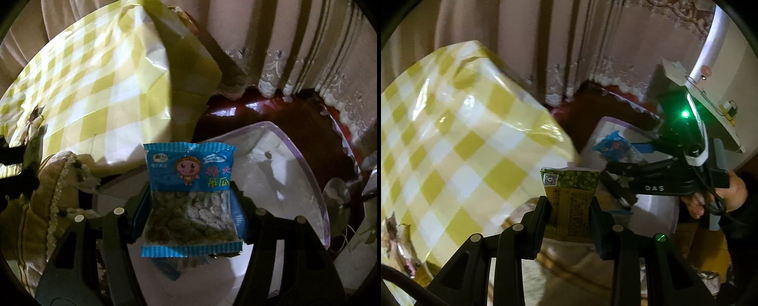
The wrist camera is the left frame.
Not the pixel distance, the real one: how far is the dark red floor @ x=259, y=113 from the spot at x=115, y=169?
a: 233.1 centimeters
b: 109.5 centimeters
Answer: b
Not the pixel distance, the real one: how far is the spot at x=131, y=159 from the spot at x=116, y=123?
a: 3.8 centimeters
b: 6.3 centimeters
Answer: b
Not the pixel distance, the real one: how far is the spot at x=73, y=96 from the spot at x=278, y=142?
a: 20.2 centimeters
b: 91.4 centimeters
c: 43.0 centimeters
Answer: c
